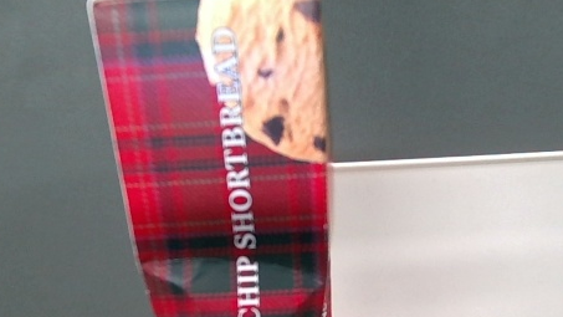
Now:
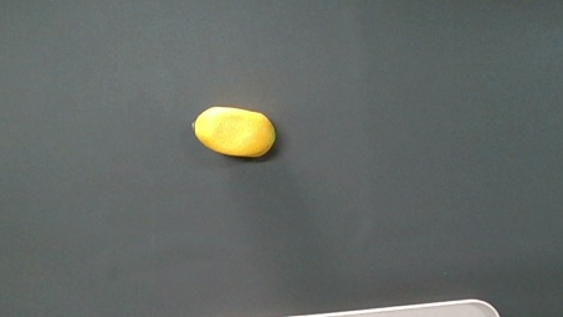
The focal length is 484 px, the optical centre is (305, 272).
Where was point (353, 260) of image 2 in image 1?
[481, 60]
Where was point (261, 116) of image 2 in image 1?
out of view
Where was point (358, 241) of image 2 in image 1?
[495, 23]
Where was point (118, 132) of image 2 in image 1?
out of view
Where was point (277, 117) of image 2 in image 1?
out of view
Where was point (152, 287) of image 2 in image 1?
hidden
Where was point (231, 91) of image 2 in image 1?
out of view
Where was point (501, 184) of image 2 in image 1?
out of view
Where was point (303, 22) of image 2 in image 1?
out of view
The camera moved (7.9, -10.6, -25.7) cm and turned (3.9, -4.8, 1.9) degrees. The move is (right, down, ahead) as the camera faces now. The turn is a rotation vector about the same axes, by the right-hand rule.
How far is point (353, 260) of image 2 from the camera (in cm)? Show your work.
In image 1: (481, 60)
Lens distortion: small
With the camera's turn undone = (481, 60) rotated by (-3.9, 4.8, -1.9) degrees = (516, 85)
Shift in y = 85 - 260 = -175 px
Pixels from centre = 85 - 272 = -187 px
Depth = (focal length * move down - pixels from centre * move ahead) / shift = (484 * (-10.6) - (-187) * (-25.7)) / (-175) = (-5130.4 - 4805.9) / (-175) = -9936.3 / (-175) = 56.8 cm
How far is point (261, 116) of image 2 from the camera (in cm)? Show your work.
In image 1: out of view, so can't triangulate
Depth: about 51.8 cm
